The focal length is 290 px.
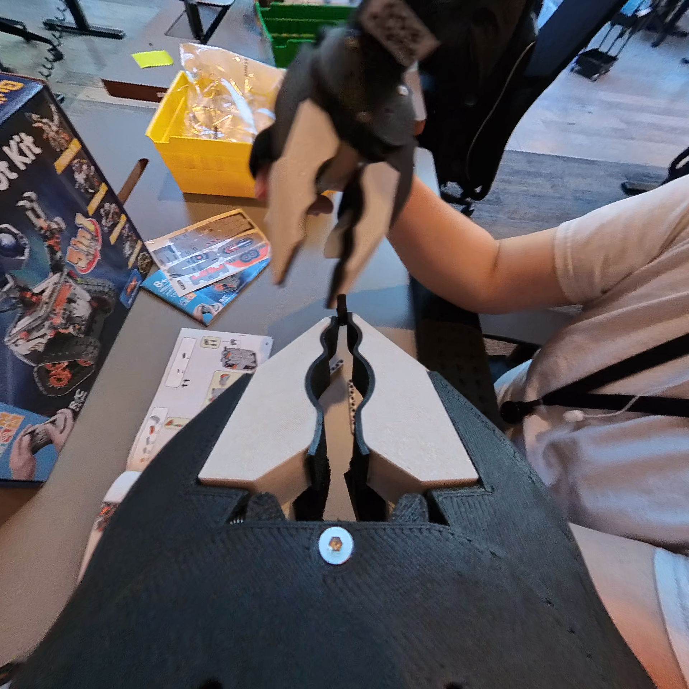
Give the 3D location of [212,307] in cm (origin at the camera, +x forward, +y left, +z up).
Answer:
(42.0, 19.1, 5.4)

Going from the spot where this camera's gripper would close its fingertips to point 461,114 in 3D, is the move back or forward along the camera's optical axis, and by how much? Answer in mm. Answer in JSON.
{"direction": "forward", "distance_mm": 807}

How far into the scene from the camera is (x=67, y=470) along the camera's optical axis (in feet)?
1.027

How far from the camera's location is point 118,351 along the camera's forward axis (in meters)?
0.381

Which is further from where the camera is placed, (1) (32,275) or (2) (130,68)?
(2) (130,68)

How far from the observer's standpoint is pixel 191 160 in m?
0.470

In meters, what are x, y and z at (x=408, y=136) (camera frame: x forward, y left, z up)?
(0.191, -0.042, 0.137)

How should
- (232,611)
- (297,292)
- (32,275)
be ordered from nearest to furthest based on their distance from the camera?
(232,611)
(32,275)
(297,292)

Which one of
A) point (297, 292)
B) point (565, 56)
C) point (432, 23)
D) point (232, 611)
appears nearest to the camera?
point (232, 611)

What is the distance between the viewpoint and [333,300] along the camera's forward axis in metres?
0.173

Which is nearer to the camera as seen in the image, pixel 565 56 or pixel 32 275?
pixel 32 275

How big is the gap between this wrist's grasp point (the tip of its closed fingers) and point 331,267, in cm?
35.0

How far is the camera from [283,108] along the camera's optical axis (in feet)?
0.501

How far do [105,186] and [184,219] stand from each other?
0.166 m

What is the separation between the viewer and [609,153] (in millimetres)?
2175

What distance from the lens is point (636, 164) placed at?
2.135 m

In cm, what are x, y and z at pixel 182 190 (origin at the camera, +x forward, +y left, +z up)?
(52.3, 29.4, 28.0)

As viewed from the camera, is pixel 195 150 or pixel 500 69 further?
pixel 500 69

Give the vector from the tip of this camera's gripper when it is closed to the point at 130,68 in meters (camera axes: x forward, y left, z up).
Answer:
(0.523, 0.501, 0.632)

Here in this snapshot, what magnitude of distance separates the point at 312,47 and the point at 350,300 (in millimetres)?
311

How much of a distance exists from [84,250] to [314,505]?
377mm

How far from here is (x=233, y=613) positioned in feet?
0.141

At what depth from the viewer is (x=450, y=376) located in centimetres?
38.9

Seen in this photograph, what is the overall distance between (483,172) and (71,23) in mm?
3366

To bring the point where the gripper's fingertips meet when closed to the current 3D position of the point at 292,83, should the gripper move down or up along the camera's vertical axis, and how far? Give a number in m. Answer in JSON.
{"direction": "up", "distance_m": 0.126}

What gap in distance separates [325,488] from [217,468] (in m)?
0.295

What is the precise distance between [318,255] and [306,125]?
33.7 cm
